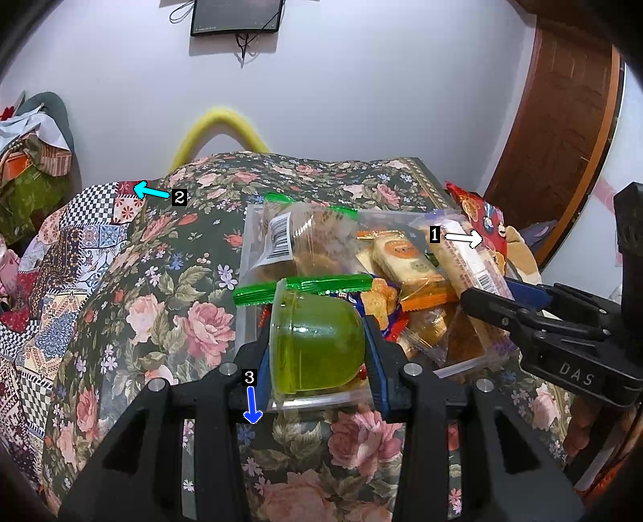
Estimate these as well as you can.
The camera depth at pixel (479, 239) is 16.0 cm.
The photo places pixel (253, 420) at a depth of 6.3 cm.
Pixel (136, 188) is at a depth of 54.1 cm.
